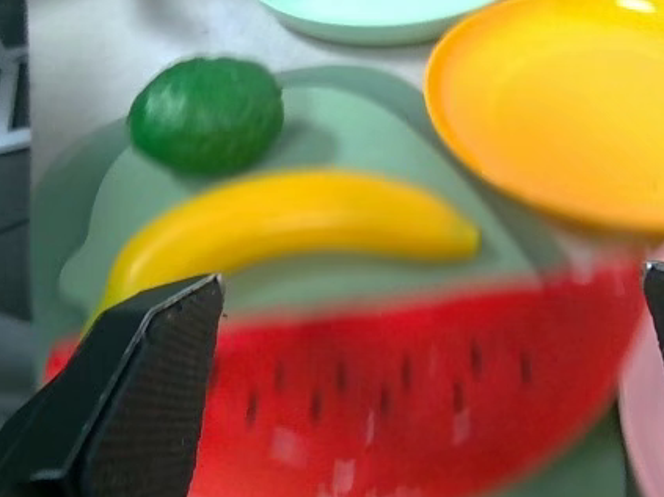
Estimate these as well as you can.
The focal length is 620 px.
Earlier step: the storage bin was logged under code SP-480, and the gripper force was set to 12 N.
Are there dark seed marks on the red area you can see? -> Yes, there are dark seed marks on the red area.
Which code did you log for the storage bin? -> SP-480
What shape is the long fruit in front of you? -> It is long and gently curved, like a crescent.
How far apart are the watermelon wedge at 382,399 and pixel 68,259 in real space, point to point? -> approx. 178 millimeters
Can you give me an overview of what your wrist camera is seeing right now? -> I see a yellow banana and a green, lime-like fruit resting on a green surface that has a large red watermelon slice design across it. Several coloured dishes or plates sit around the edges, including an orange-yellow one and a pale green one. Dark parts of my gripper show at the left and right edges, and the picture is a bit blurry.
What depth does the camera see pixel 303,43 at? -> approx. 383 millimeters
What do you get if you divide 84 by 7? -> 84 divided by 7 is 12.
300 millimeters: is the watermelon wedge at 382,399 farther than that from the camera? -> no
